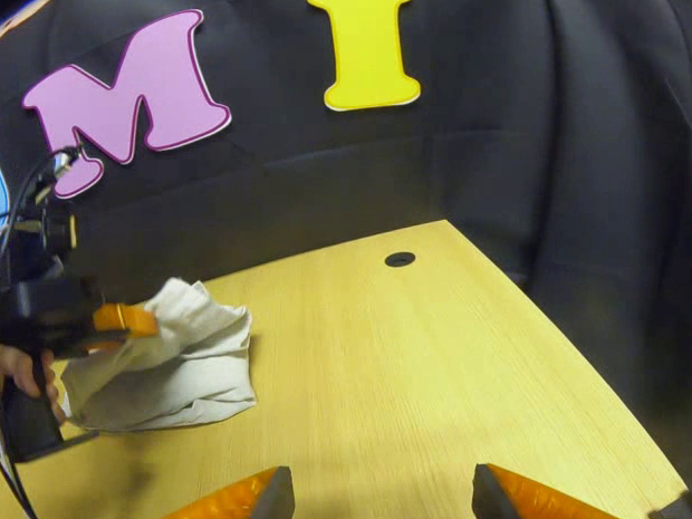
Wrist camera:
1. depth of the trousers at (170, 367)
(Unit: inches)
Maybe 15.7in.
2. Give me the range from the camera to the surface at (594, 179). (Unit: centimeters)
About 50.0cm.
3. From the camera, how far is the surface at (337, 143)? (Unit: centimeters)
The camera is 59.7cm from the surface at (337, 143).
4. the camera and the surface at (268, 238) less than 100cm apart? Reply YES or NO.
YES
